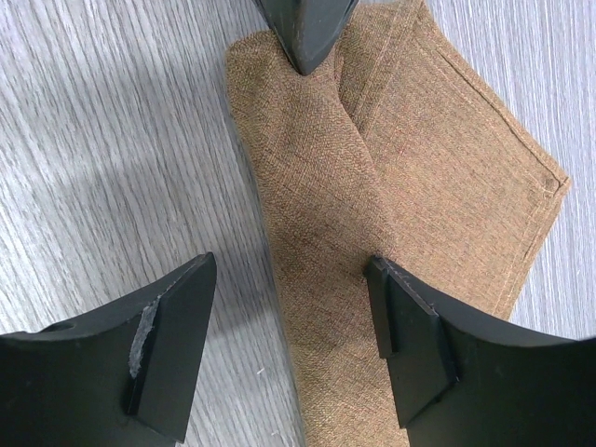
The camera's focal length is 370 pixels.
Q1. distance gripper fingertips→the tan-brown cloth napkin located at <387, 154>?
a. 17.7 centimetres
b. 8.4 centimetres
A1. b

